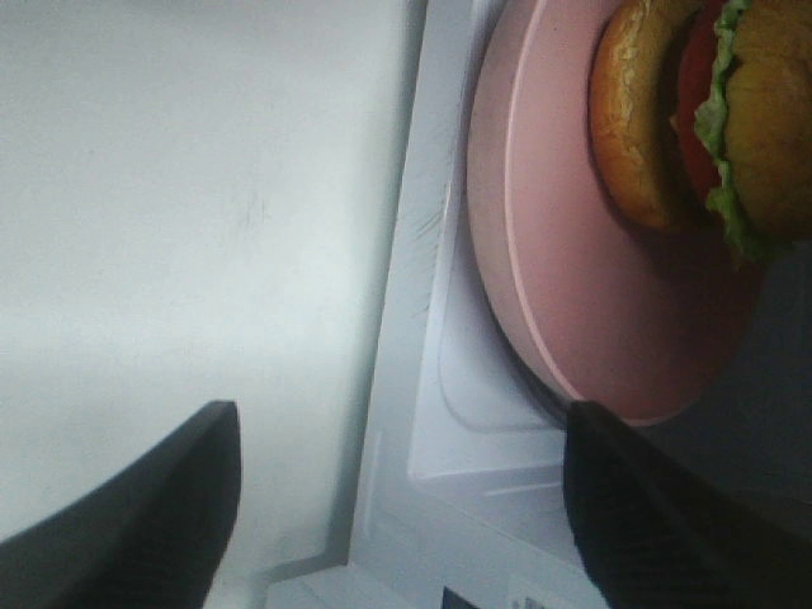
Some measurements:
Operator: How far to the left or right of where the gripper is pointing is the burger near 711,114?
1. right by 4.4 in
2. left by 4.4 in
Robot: 1
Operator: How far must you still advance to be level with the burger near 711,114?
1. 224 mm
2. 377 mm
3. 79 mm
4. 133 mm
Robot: 4
